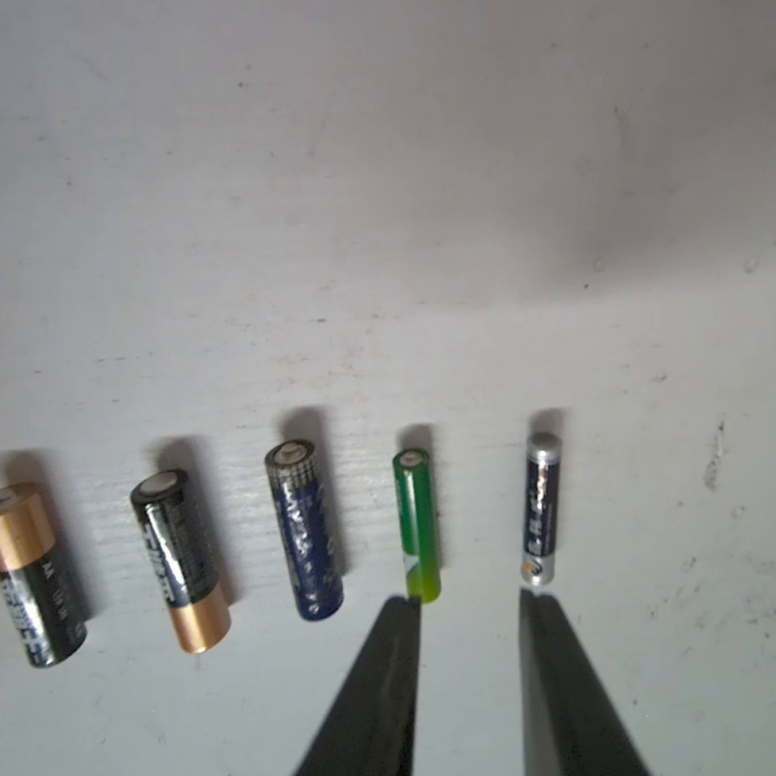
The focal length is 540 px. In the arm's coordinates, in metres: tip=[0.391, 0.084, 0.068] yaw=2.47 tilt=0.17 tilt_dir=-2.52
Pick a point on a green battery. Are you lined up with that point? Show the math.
Green battery: at (412, 463)
Where the gripper would land: (455, 450)
Gap right in the image ≈ -0.012 m
Gap up in the image ≈ 0.001 m
Image right, in the arm's axes = (cos(yaw), sin(yaw)) = (cos(2.47), sin(2.47)) = (-0.783, 0.622)
Image up, in the arm's axes = (-sin(yaw), cos(yaw)) = (-0.622, -0.783)
Move = gap right * image right + gap up * image up = -0.012 * (-0.783, 0.622) + 0.001 * (-0.622, -0.783) = (0.009, -0.008) m
Goal = tip + move = (0.391, 0.084) + (0.009, -0.008) = (0.400, 0.076) m
Length of the move = sqrt(0.009^2 + (-0.008)^2) = 0.012 m
Lined up (within 0.02 m)? 0.012 < 0.02, so yes
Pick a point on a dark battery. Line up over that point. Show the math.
Dark battery: at (291, 459)
Where the gripper would land: (455, 450)
Gap right in the image ≈ -0.042 m
Gap up in the image ≈ 0.003 m
Image right, in the arm's axes = (cos(yaw), sin(yaw)) = (cos(2.47), sin(2.47)) = (-0.783, 0.622)
Image up, in the arm's axes = (-sin(yaw), cos(yaw)) = (-0.622, -0.783)
Move = gap right * image right + gap up * image up = -0.042 * (-0.783, 0.622) + 0.003 * (-0.622, -0.783) = (0.031, -0.028) m
Goal = tip + move = (0.391, 0.084) + (0.031, -0.028) = (0.422, 0.056) m
Length of the move = sqrt(0.031^2 + (-0.028)^2) = 0.042 m
Lined up before the move (within 0.02 m)? 0.042 >= 0.02, so no
